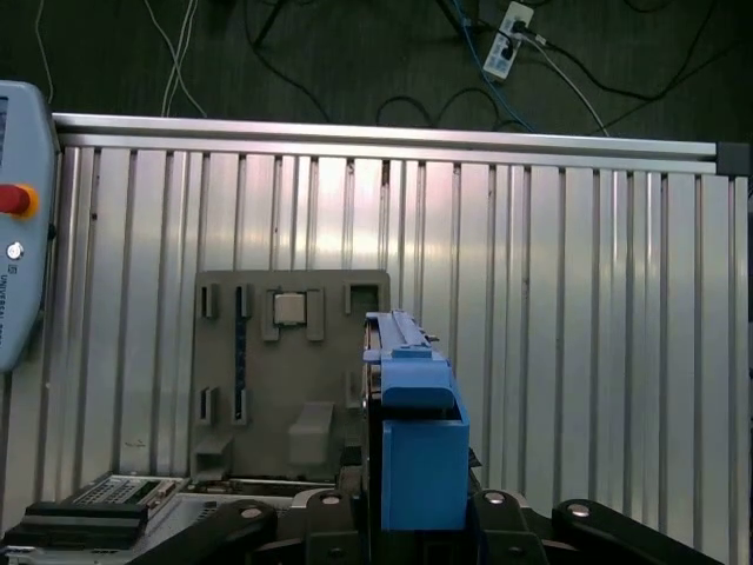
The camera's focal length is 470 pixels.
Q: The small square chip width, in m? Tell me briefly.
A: 0.032 m, roughly.
